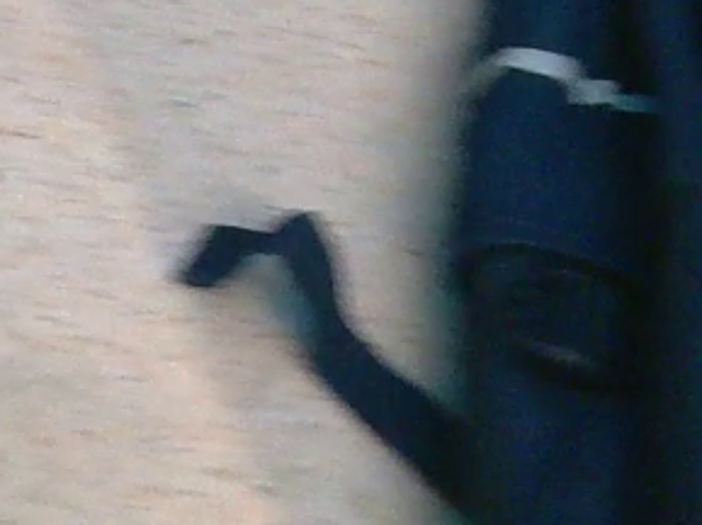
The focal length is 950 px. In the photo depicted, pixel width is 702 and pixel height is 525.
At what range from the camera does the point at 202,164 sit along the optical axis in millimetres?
323

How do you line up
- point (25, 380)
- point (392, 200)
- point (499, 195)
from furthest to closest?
point (392, 200) > point (499, 195) > point (25, 380)

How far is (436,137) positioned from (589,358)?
0.131m

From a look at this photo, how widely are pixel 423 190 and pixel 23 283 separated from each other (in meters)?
0.152

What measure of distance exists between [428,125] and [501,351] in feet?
0.411

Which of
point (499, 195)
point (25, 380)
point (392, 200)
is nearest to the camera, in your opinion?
point (25, 380)

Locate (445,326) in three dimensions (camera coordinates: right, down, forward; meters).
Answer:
(0.031, 0.022, 0.323)

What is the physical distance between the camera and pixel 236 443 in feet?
0.886

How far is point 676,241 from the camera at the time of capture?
0.911 feet

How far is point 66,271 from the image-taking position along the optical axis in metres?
0.279

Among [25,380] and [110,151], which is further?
[110,151]

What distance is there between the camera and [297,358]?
29.4 centimetres

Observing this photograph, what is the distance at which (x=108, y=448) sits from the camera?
0.832 feet

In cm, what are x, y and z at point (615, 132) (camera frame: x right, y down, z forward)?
(8.5, -4.2, 32.5)

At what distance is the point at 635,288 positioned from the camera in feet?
0.943

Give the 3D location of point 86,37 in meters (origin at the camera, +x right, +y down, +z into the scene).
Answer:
(-0.095, -0.081, 0.335)

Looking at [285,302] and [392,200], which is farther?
[392,200]

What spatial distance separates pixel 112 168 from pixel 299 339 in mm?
84

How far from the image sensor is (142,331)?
0.278m

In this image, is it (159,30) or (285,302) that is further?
(159,30)

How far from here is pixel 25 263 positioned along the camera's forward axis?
276mm

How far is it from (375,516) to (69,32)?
0.198 m

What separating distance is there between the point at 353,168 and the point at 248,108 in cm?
4.4
